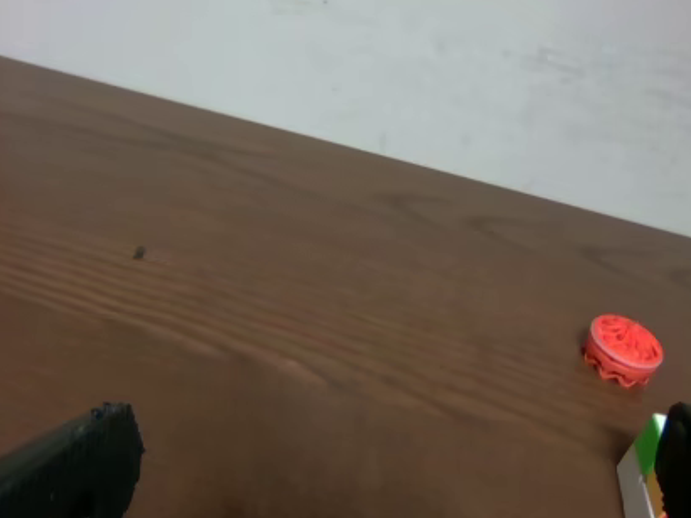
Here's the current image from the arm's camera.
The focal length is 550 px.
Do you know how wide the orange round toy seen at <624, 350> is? Approx. 4.8 centimetres
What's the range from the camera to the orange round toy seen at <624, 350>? Approx. 37.7 centimetres
